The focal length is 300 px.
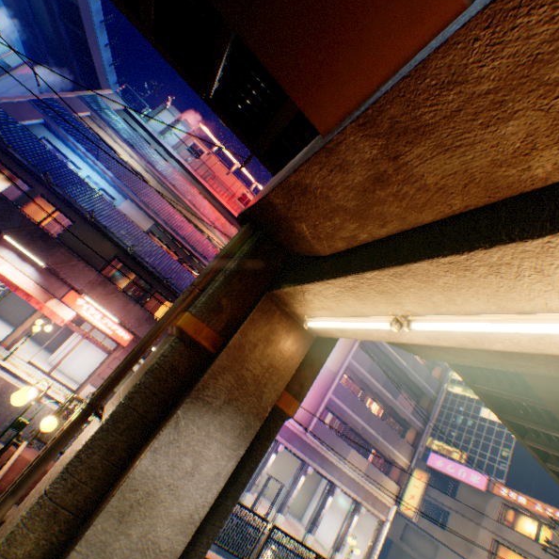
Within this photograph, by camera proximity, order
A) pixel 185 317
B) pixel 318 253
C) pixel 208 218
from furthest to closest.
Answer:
pixel 208 218
pixel 185 317
pixel 318 253

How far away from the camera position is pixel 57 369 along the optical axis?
17725 mm

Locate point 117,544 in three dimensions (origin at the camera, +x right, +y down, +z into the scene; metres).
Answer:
(-2.46, 4.01, 4.54)

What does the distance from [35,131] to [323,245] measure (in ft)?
70.7

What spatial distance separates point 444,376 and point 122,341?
27.1 m

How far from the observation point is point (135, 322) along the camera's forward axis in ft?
53.2

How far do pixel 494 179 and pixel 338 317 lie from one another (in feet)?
10.1

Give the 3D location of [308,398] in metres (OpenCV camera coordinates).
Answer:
(2.03, 8.48, 21.53)

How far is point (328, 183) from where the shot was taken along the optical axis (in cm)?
385

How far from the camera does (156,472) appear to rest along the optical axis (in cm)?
490

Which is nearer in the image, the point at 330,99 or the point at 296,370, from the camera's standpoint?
the point at 330,99

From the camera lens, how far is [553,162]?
2.36 m

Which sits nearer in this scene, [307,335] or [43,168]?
[307,335]

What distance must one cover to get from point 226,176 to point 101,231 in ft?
44.9

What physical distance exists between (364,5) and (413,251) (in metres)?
2.50

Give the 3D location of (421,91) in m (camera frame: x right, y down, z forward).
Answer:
(1.17, -1.55, 2.50)

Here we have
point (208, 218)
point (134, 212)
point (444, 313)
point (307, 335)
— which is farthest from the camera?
point (208, 218)

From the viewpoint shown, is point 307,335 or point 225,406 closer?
point 225,406

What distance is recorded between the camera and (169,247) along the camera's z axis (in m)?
20.6

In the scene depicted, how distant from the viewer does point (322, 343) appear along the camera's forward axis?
7.09 meters

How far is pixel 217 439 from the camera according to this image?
5406mm

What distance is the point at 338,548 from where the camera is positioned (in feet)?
70.3

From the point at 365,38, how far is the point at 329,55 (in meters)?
0.47
